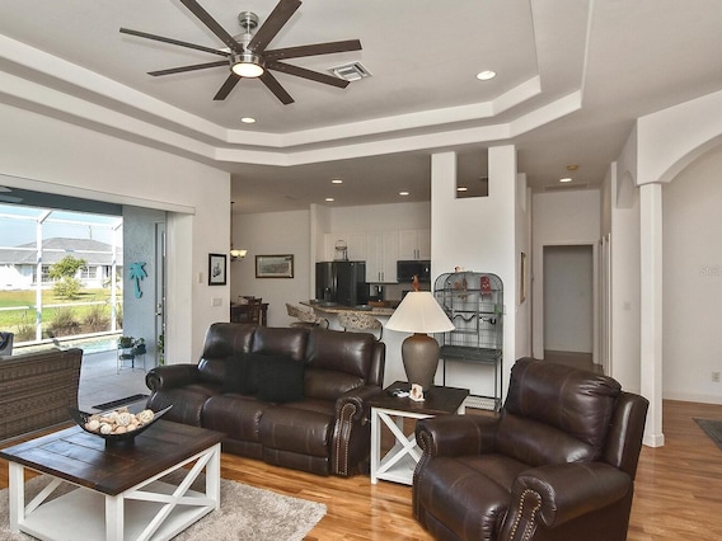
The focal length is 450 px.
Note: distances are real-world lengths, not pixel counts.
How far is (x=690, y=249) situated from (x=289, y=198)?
584 cm

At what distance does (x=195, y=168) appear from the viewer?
17.6ft

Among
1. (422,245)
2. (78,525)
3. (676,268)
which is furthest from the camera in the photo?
(422,245)

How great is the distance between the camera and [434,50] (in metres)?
3.27

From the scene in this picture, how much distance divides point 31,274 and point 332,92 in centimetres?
498

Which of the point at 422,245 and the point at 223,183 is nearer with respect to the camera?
the point at 223,183

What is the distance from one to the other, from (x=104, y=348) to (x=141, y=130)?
4783 millimetres

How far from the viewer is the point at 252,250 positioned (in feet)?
31.7

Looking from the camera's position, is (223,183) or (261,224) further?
(261,224)

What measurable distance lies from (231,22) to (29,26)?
1344 millimetres

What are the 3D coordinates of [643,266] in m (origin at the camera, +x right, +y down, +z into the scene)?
(2.50, -0.04, 4.05)

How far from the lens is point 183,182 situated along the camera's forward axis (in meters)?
5.21

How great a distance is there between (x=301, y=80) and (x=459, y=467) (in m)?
3.13

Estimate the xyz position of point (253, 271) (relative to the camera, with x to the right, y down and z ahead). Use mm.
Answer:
(-2336, 14, 9590)

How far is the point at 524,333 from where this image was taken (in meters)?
6.21

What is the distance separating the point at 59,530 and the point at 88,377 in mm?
4133

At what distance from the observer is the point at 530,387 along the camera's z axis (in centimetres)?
267

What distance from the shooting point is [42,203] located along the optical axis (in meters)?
5.62

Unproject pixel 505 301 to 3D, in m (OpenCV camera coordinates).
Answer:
(1.55, 0.34, 4.87)

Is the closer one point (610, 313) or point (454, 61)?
point (454, 61)

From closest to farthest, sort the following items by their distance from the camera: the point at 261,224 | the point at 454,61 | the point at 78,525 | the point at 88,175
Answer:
the point at 78,525, the point at 454,61, the point at 88,175, the point at 261,224

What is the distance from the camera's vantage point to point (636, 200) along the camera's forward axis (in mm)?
4848

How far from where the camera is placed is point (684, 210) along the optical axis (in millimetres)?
5358
